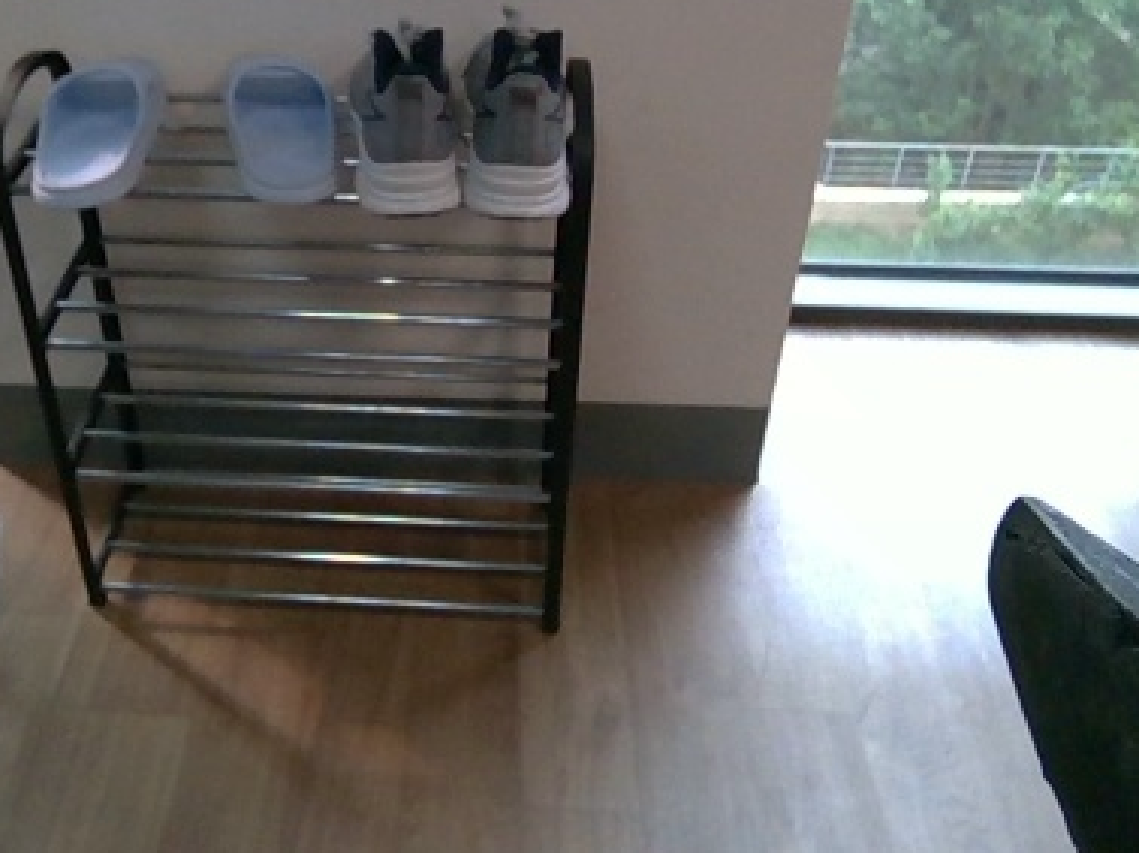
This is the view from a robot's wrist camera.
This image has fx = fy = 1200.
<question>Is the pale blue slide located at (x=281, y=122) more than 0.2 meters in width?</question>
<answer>no</answer>
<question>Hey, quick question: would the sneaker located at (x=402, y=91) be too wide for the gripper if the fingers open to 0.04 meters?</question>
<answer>yes</answer>
